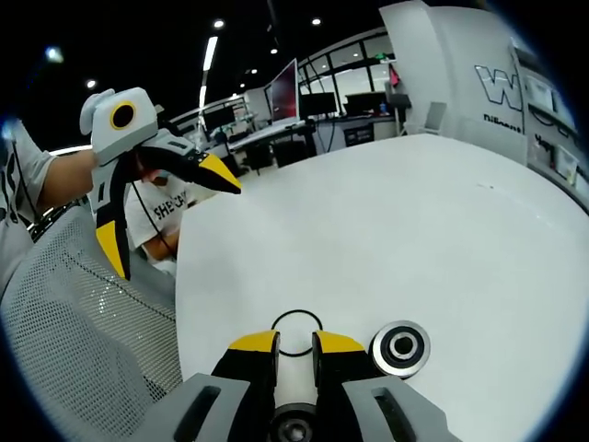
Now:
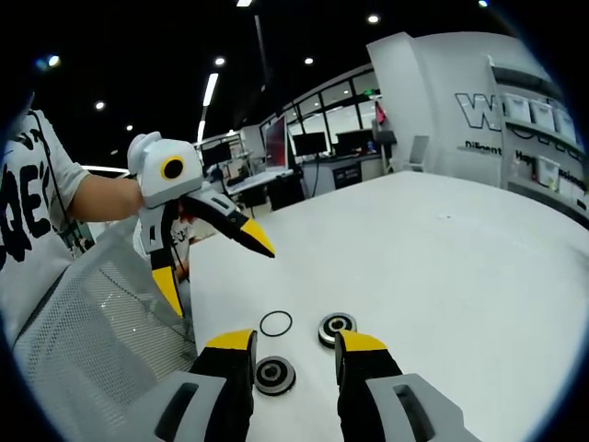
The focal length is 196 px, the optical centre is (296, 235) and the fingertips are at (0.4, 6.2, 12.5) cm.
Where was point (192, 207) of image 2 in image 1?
[149, 157]
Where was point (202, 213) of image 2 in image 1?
[161, 161]
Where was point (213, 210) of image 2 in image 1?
[169, 153]
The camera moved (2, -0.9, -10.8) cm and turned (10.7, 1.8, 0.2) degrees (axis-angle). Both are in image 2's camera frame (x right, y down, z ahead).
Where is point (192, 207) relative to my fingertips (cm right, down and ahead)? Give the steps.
Same point in image 1: (149, 157)
Lens distortion: too large to triangulate
Depth ≈ 21.3 cm
Right of the camera ≈ -12.6 cm
Down from the camera ≈ -3.4 cm
From the fingertips = (right, down, depth) − fingertips = (-12.6, -3.4, 21.3) − (0.4, 6.2, 12.5) = (-13.0, -9.6, 8.8) cm
Between the fingers? no
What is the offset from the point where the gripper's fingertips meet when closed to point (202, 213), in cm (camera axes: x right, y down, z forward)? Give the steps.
Same point in image 1: (161, 161)
Lens distortion: too large to triangulate
Depth ≈ 21.6 cm
Right of the camera ≈ -11.4 cm
Down from the camera ≈ -2.7 cm
From the fingertips = (right, down, depth) − fingertips = (-11.4, -2.7, 21.6) − (0.4, 6.2, 12.5) = (-11.8, -8.9, 9.1) cm
Between the fingers? no
